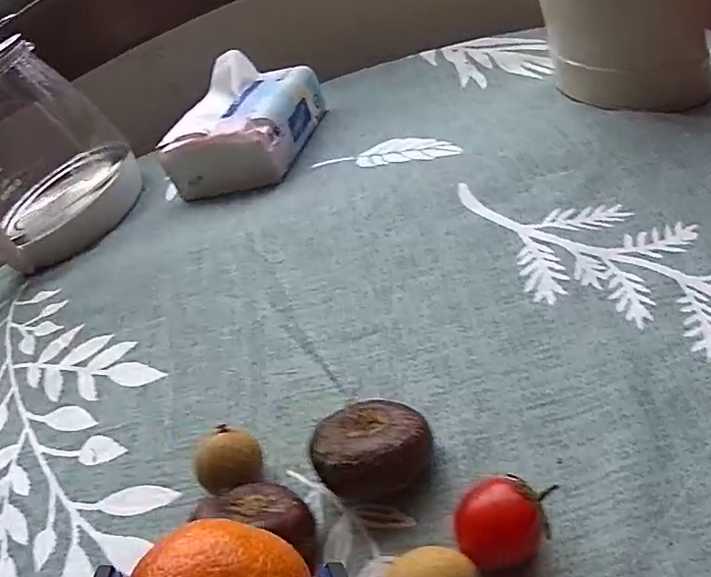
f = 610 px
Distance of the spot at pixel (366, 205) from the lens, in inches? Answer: 13.9 inches.
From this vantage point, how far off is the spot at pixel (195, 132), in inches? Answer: 16.9 inches.
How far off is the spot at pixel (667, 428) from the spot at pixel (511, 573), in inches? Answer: 3.0 inches.
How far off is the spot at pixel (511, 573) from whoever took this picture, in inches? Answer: 6.5 inches.
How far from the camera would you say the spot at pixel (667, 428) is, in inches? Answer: 7.4 inches.
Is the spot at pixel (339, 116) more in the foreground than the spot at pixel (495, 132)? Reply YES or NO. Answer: NO.
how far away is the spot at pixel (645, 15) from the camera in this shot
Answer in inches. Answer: 13.3 inches.
